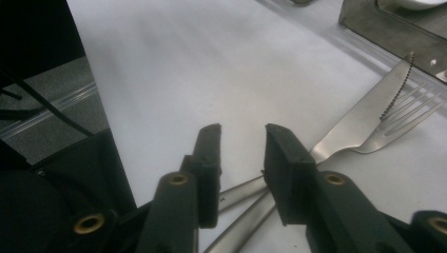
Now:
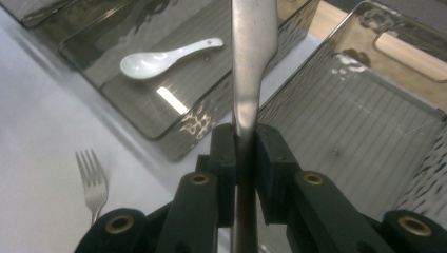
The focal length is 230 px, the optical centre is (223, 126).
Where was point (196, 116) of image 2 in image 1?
out of view
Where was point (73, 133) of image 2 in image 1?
[311, 63]
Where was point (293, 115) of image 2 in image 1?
out of view
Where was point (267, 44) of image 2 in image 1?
moved
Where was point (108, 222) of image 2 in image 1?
on the gripper
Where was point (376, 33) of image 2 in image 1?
out of view
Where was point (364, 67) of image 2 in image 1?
out of view
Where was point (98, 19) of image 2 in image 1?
out of view
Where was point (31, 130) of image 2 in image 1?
[255, 55]
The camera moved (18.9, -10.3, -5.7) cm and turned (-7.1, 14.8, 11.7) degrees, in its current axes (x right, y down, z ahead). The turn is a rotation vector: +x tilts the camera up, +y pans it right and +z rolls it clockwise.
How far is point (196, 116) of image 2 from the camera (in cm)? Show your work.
Match in image 1: out of view, so can't triangulate
Estimated depth ≈ 21.0 cm
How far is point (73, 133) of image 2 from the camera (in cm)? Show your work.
Match in image 1: (311, 63)
Lens distortion: small
Without the rotation = (311, 63) rotated by (7.1, -14.8, -11.7) degrees = (233, 25)
Disparity in x = 233 - 73 = 160 px
Pixels from centre = 233 - 223 = 10 px
Depth = (focal length * move right - pixels from centre * move ahead) / disparity = (230 * 18.9 - 10 * (-5.7)) / 160 = (4347 - (-57)) / 160 = 4404 / 160 = 27.5 cm
